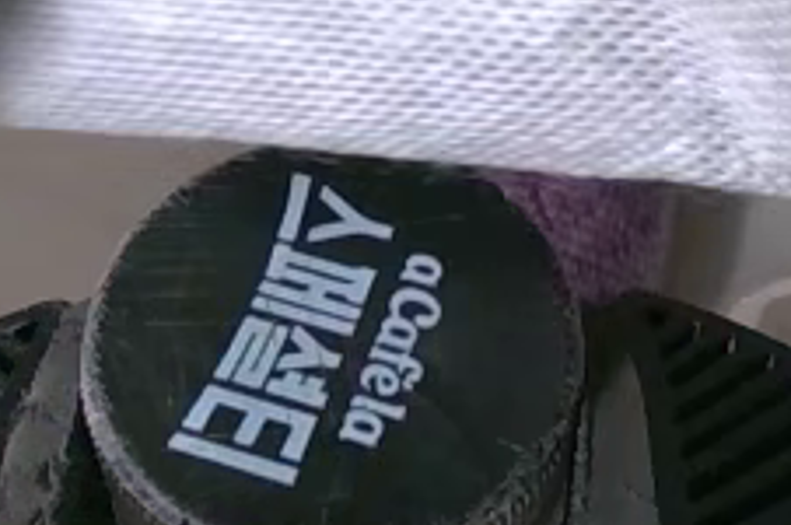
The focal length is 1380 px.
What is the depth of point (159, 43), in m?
0.106
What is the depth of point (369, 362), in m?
0.102
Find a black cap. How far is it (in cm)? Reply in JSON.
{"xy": [337, 344], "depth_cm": 10.2}
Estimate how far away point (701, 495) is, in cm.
9.3
